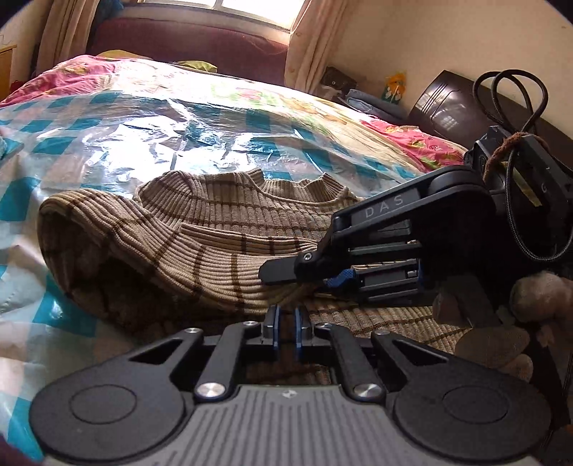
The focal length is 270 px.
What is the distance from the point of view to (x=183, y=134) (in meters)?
0.381

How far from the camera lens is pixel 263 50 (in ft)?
5.418

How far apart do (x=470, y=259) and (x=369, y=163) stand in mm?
581

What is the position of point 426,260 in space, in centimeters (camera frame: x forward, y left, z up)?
(12.8, -7.3, -0.6)

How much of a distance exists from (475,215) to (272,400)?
0.375 ft

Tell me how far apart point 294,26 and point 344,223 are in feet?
7.394

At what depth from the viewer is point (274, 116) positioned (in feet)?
1.812

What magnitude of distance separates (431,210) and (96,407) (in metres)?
0.139

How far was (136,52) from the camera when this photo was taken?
1.349 m

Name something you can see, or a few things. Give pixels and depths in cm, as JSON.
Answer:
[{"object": "blue-checked plastic sheet", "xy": [161, 133], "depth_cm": 35.5}]

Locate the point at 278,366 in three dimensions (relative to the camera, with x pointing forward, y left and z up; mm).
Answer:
(179, 7, -84)

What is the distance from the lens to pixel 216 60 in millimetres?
1589

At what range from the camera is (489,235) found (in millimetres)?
106

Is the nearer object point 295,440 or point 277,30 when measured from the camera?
point 295,440

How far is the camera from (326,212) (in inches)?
13.70

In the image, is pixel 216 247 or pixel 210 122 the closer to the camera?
pixel 216 247

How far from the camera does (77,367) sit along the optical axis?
11.5 cm

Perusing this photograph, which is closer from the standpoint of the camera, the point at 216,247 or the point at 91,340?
the point at 91,340
